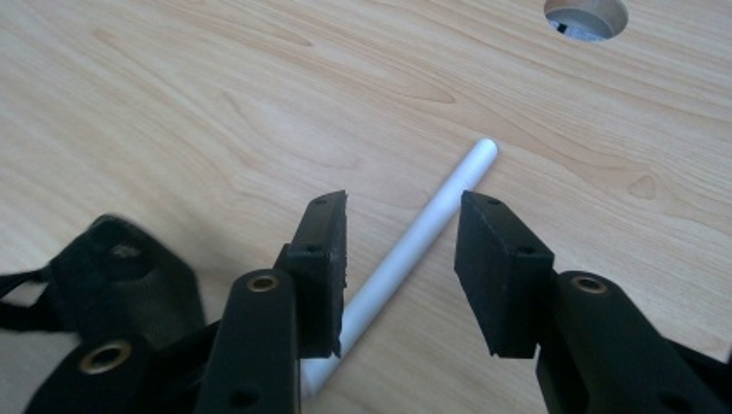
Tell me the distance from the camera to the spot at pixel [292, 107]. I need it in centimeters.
Estimated at 22 cm.

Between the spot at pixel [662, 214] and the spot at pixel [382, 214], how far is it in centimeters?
That's roughly 13 cm.

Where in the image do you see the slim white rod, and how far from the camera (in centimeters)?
[432, 211], 18 cm

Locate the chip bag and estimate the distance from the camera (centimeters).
I don't see a chip bag.

